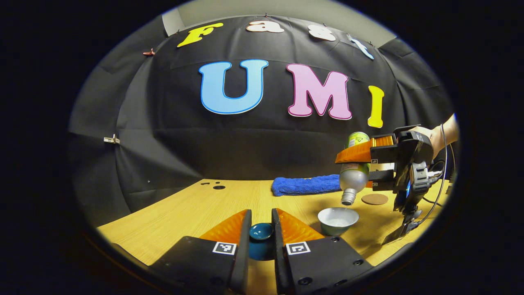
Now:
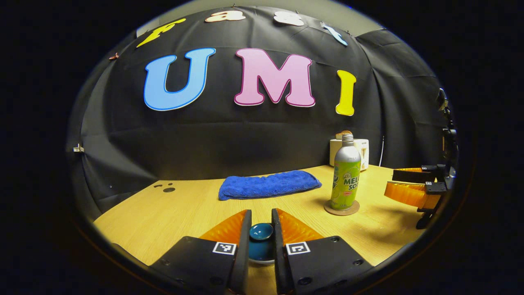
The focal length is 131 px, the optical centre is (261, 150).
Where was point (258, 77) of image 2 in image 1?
[307, 91]
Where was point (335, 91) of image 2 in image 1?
[367, 105]
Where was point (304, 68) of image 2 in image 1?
[342, 85]
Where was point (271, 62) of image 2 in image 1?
[316, 78]
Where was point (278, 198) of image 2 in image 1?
[324, 194]
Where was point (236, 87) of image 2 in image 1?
[288, 98]
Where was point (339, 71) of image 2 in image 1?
[370, 87]
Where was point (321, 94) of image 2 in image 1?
[355, 108]
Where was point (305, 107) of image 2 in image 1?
[344, 120]
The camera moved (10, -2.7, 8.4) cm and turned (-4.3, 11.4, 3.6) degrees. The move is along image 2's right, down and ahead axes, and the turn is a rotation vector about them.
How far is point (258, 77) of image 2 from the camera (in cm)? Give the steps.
Same point in image 1: (307, 91)
Lens distortion: too large to triangulate
Estimated depth ~ 45.7 cm
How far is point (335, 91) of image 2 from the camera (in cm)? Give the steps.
Same point in image 1: (367, 105)
Lens distortion: too large to triangulate
Estimated depth ~ 55.9 cm
